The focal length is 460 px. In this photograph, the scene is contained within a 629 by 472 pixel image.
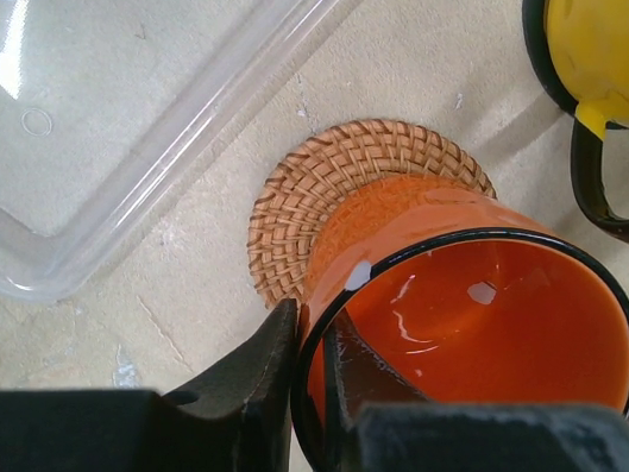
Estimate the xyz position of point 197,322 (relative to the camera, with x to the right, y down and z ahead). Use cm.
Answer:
(-5.2, 3.9, 21.0)

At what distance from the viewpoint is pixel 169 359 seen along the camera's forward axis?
21.6 cm

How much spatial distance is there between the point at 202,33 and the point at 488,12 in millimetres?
106

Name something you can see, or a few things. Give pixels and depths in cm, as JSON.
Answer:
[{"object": "red-orange cup", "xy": [475, 310], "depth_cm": 17.9}, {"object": "woven orange-brown coaster", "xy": [332, 186], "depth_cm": 18.4}]

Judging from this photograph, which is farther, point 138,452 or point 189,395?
point 189,395

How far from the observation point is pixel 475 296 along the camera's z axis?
178 mm

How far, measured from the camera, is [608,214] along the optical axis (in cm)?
13.9

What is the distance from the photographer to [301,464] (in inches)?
9.53

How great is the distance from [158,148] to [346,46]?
0.08 metres

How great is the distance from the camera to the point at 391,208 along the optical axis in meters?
0.14

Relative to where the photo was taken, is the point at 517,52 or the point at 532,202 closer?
the point at 517,52

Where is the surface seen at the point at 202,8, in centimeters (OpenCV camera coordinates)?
(-4.0, -8.1, 16.5)

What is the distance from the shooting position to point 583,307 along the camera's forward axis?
12.3cm

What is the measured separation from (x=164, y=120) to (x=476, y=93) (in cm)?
12.1

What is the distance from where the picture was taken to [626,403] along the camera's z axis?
4.61 inches

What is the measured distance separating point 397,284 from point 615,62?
10.5 centimetres

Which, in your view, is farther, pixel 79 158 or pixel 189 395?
pixel 79 158

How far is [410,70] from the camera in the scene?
0.573 ft
